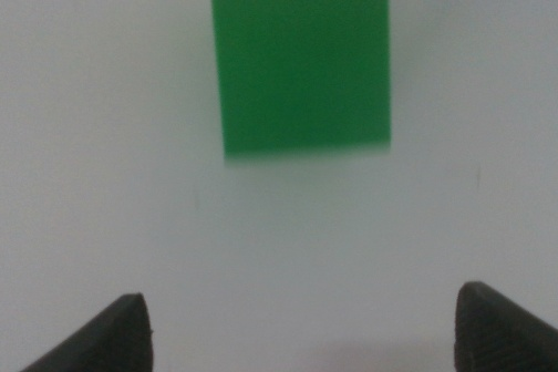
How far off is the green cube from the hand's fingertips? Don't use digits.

Eight centimetres.

